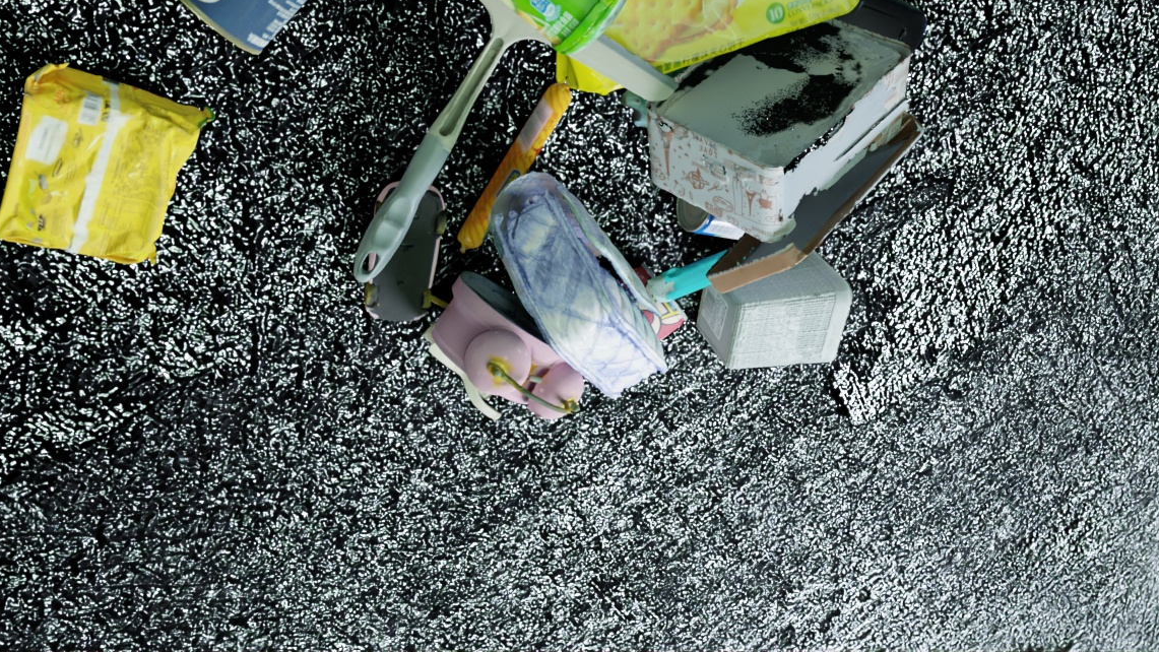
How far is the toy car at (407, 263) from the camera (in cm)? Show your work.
Opposite edges: (442, 197), (367, 311)
True size: about 10.9 cm
Apparent size = sqrt((442 - 367)^2 + (311 - 197)^2) = 136 px
Focal length: about 930 px
Depth = focal length * true size / apparent size = 930 * 10.9 / 136 = 74.5 cm
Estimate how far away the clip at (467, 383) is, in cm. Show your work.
Opposite edges: (426, 330), (495, 421)
True size: about 9.9 cm
Apparent size = sqrt((495 - 426)^2 + (421 - 330)^2) = 114 px
Depth = focal length * true size / apparent size = 930 * 9.9 / 114 = 80.8 cm
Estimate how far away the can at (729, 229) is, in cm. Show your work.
Opposite edges: (676, 212), (790, 233)
True size: about 10.4 cm
Apparent size = sqrt((790 - 676)^2 + (233 - 212)^2) = 116 px
Depth = focal length * true size / apparent size = 930 * 10.4 / 116 = 83.4 cm
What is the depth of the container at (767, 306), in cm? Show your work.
Opposite edges: (697, 310), (849, 310)
True size: about 14.5 cm
Apparent size = 849 - 697 = 152 px
Depth = focal length * true size / apparent size = 930 * 14.5 / 152 = 88.7 cm
